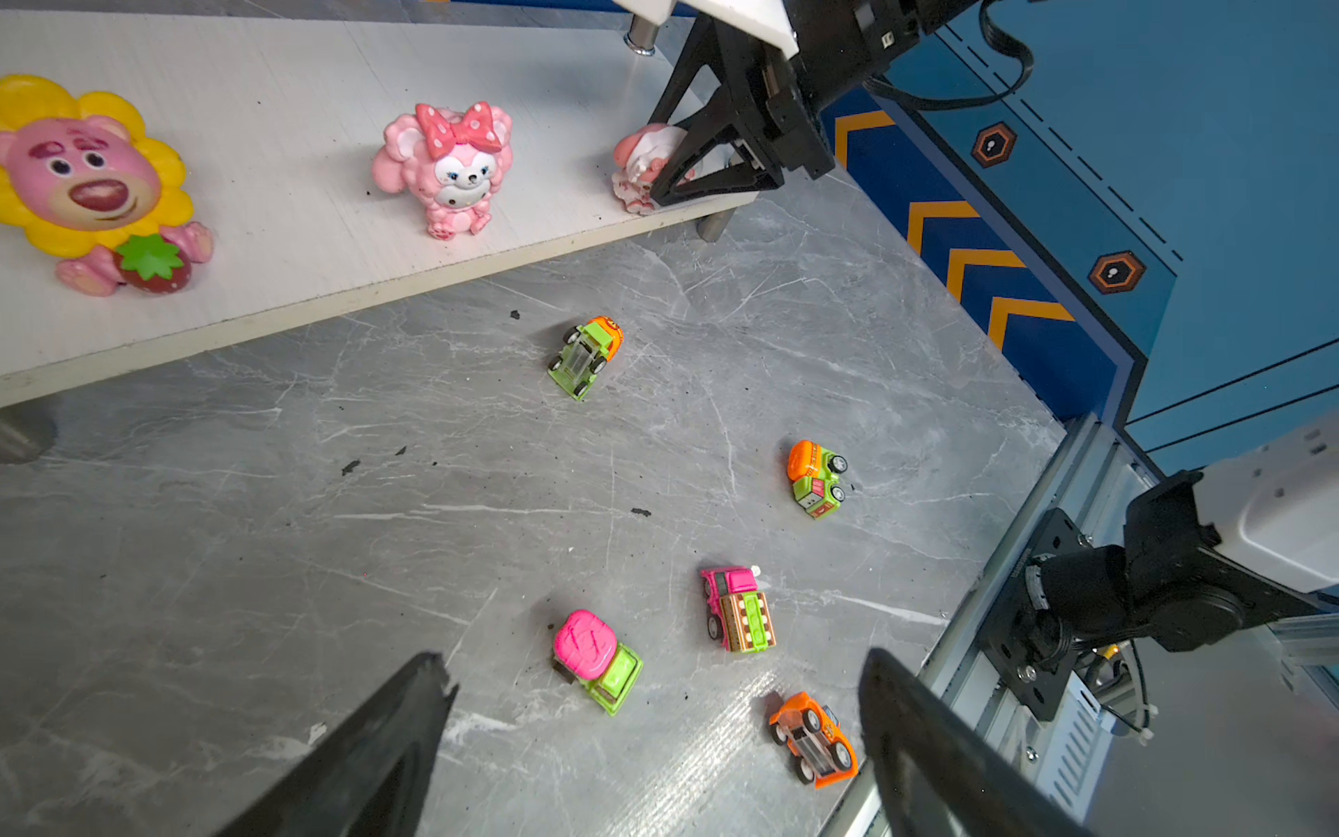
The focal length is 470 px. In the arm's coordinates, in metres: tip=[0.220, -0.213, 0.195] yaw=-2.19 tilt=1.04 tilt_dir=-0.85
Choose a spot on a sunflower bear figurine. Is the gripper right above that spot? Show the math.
Sunflower bear figurine: at (95, 199)
Where the gripper would land: (517, 699)
Error right in the image ~ -0.184 m
Error up in the image ~ 0.144 m
Image right, in the arm's axes = (cos(yaw), sin(yaw)) = (cos(-2.19), sin(-2.19)) = (-0.580, -0.814)
Image up, in the arm's axes = (-sin(yaw), cos(yaw)) = (0.814, -0.580)
Move = error right * image right + error up * image up = -0.184 * (-0.580, -0.814) + 0.144 * (0.814, -0.580) = (0.224, 0.066) m
New position = tip + move = (0.220, -0.213) + (0.224, 0.066) = (0.444, -0.147) m
Distance to move = sqrt(0.224**2 + 0.066**2) = 0.234 m
Lined up (within 0.02 m)? 0.234 >= 0.02, so no
